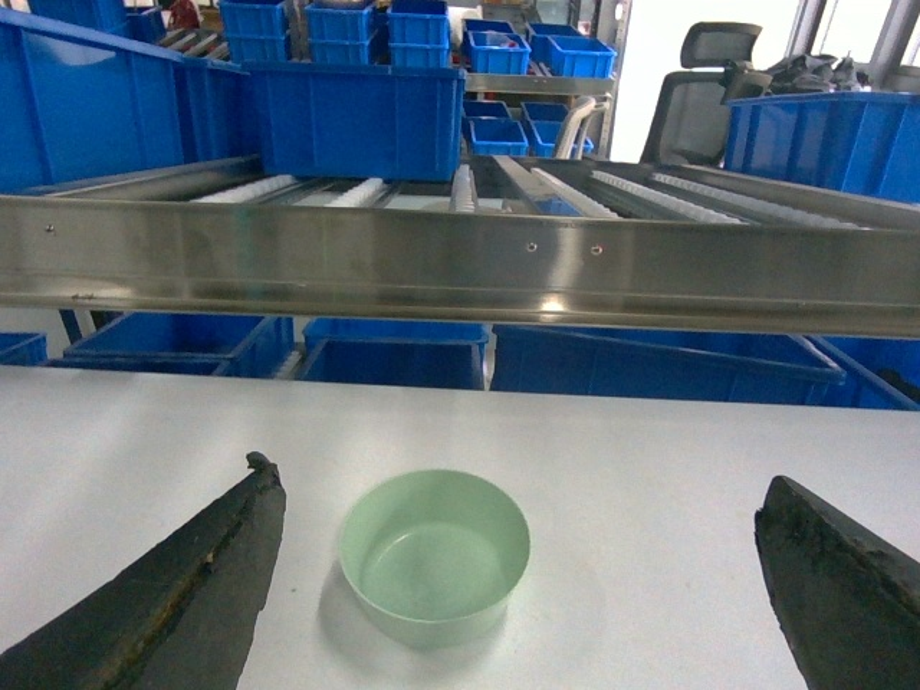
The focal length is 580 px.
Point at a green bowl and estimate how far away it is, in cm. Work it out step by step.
Location: (436, 542)
Endpoints: (348, 515), (510, 593)
Span in pixels = √((510 - 348)² + (593 - 515)²) = 180 px
Actual span ≈ 11.7 cm
Depth = focal length · actual span / span in pixels = 580 · 11.7 / 180 = 37.7 cm
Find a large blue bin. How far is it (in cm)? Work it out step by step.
Location: (739, 367)
Endpoints: (496, 358), (843, 372)
Span in pixels = √((843 - 496)² + (372 - 358)²) = 347 px
Actual span ≈ 49.3 cm
Depth = focal length · actual span / span in pixels = 580 · 49.3 / 347 = 82.4 cm
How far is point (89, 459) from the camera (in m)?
0.477
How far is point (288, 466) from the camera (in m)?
0.477
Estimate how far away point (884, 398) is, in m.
0.781
